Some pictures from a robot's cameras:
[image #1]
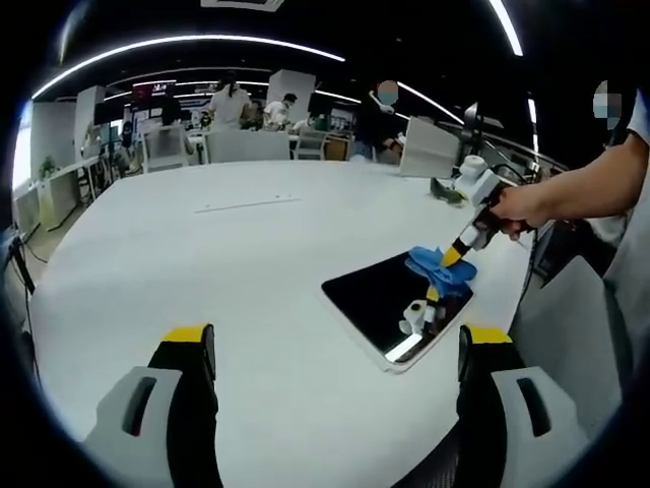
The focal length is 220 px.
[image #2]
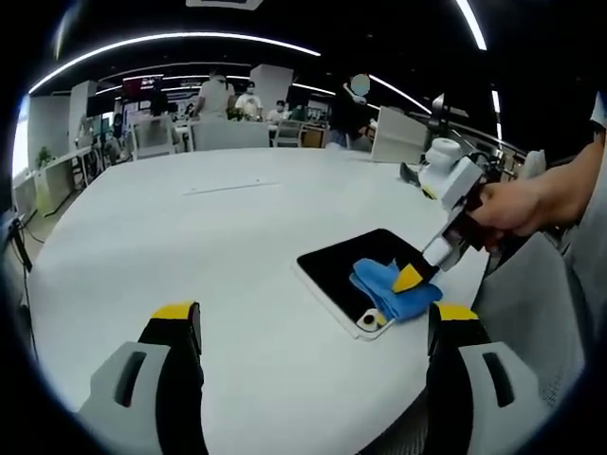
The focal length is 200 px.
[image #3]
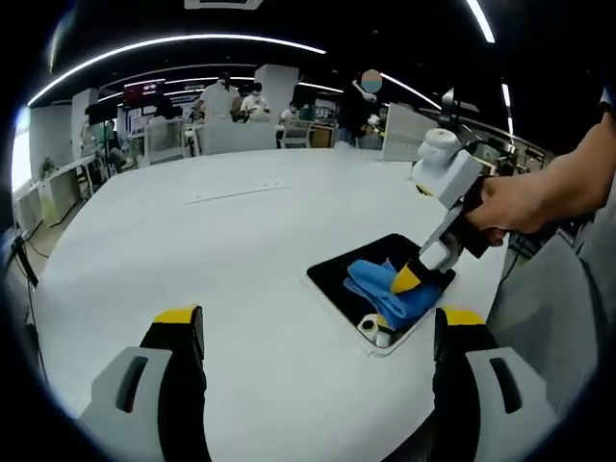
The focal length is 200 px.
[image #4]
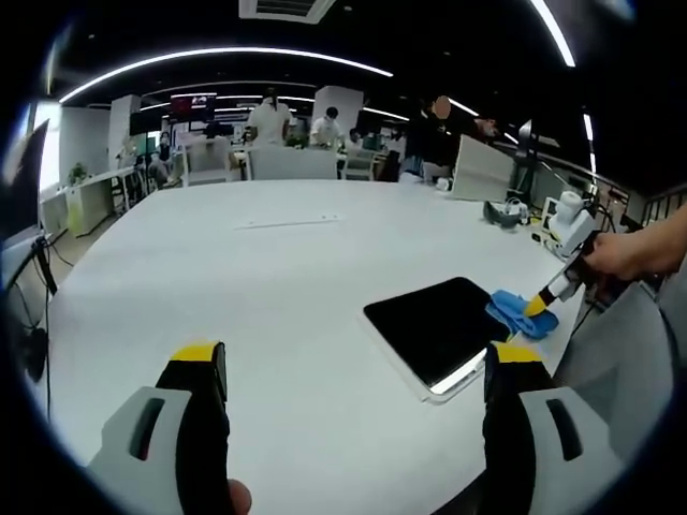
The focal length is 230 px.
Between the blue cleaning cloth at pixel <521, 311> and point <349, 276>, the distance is 29.6 cm.
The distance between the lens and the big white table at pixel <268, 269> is 37.7 cm.
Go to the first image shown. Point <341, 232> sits 46.9 cm from the camera.
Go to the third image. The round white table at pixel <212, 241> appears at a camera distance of 34.8 cm.
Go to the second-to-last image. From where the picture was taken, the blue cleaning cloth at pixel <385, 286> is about 25.0 cm away.
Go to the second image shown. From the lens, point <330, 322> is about 22.2 cm away.
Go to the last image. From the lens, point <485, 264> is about 48.1 cm away.
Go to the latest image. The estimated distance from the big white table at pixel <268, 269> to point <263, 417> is 26.0 cm.
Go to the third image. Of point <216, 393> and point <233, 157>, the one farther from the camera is point <233, 157>.
